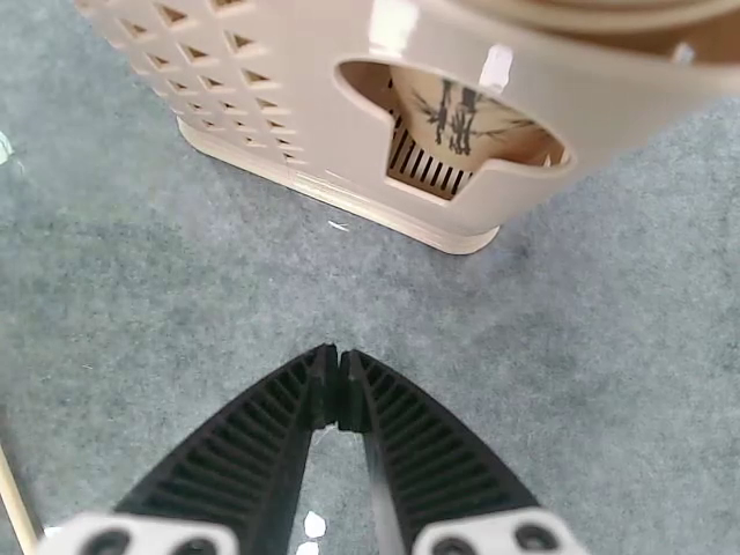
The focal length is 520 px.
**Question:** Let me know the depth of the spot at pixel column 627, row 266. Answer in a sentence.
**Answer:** Looking through the camera, the spot at pixel column 627, row 266 is about 224 mm away.

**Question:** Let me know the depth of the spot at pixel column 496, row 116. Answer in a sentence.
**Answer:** Looking through the camera, the spot at pixel column 496, row 116 is about 104 mm away.

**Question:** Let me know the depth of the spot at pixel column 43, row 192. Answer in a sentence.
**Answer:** Looking through the camera, the spot at pixel column 43, row 192 is about 217 mm away.

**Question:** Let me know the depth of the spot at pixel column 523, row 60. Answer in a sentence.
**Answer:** Looking through the camera, the spot at pixel column 523, row 60 is about 76 mm away.

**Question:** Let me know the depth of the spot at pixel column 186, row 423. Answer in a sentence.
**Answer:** Looking through the camera, the spot at pixel column 186, row 423 is about 211 mm away.

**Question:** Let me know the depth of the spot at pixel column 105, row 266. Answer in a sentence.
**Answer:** Looking through the camera, the spot at pixel column 105, row 266 is about 215 mm away.

